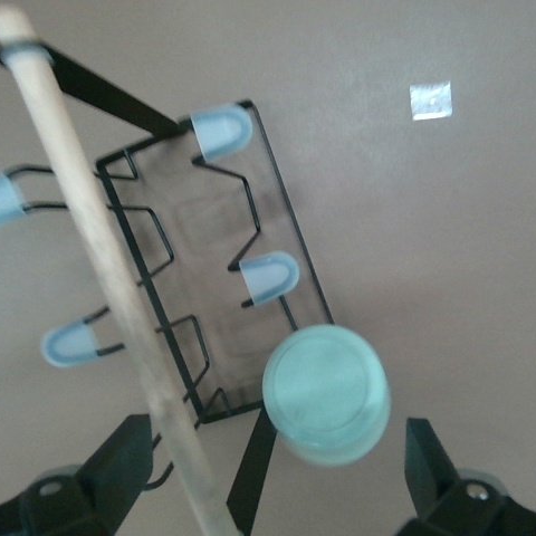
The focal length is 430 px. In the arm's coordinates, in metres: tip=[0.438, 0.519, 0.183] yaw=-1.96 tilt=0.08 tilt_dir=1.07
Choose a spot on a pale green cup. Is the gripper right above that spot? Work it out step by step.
Pale green cup: pixel (326, 393)
Going straight down, the gripper lands at: (298, 371)
Error right in the picture ≈ 0.015 m
Error up in the picture ≈ -0.010 m
Picture right, in the arm's axes = (cos(yaw), sin(yaw)) = (cos(-1.96), sin(-1.96)) = (-0.379, -0.925)
Picture up, in the arm's axes = (-sin(yaw), cos(yaw)) = (0.925, -0.379)
Move = error right × picture right + error up × picture up = 0.015 × (-0.379, -0.925) + (-0.010) × (0.925, -0.379) = (-0.015, -0.010) m
New position = tip + move = (0.438, 0.519) + (-0.015, -0.010) = (0.423, 0.509) m
Distance to move = √((-0.015)² + (-0.010)²) = 0.018 m
Lined up (within 0.02 m)? 0.018 < 0.02, so yes
